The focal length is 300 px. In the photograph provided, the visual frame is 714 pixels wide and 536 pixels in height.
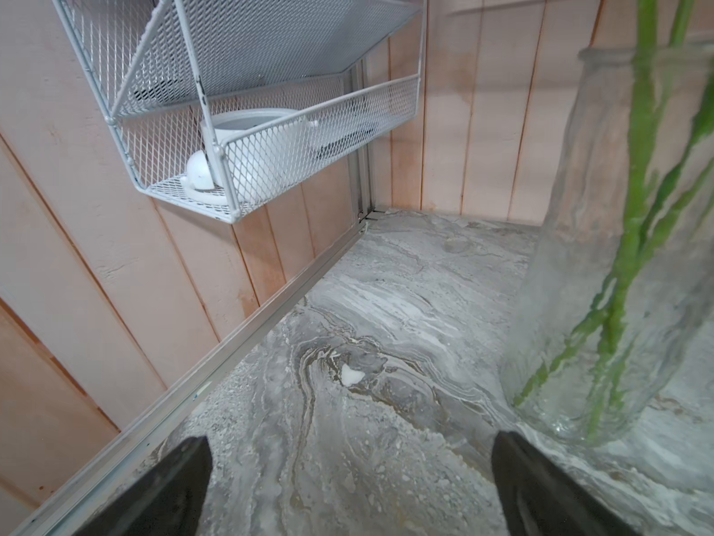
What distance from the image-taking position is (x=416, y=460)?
0.192 m

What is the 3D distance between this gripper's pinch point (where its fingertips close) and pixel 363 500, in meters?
0.114

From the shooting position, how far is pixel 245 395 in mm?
246

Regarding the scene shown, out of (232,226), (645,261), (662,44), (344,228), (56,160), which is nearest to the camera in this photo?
(662,44)

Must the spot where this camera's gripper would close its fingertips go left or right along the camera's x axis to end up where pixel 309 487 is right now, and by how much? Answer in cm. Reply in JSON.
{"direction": "left", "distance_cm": 2.8}

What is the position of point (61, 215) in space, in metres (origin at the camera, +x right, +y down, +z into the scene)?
(-0.221, -0.037, 0.220)

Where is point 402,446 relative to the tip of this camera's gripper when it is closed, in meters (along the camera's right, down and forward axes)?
(0.032, 0.060, 0.106)

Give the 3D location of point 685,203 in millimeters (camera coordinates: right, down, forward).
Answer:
(114, -21, 107)

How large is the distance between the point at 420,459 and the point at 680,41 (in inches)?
8.32

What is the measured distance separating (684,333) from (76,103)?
0.382 meters

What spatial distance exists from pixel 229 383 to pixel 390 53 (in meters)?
0.453

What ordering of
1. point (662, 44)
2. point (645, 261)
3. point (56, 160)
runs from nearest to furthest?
point (662, 44) → point (645, 261) → point (56, 160)

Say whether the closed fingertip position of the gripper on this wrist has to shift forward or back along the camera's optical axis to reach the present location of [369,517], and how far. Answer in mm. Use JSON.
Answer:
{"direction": "forward", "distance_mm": 76}

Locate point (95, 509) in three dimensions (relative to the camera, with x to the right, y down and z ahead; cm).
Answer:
(-17.8, 15.4, 19.7)

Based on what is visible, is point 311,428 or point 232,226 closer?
point 311,428

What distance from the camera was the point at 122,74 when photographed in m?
0.217

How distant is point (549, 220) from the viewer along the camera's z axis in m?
0.154

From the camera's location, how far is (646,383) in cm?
15.3

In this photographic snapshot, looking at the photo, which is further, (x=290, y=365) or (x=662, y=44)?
(x=290, y=365)

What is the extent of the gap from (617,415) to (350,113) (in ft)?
0.929

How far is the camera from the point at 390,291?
332 mm

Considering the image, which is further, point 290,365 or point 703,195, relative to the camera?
point 290,365

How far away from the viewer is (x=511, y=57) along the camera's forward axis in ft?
1.248

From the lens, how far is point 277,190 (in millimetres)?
224

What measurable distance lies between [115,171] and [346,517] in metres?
0.291

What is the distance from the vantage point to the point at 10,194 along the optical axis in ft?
0.641

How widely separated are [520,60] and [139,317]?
1.659 feet
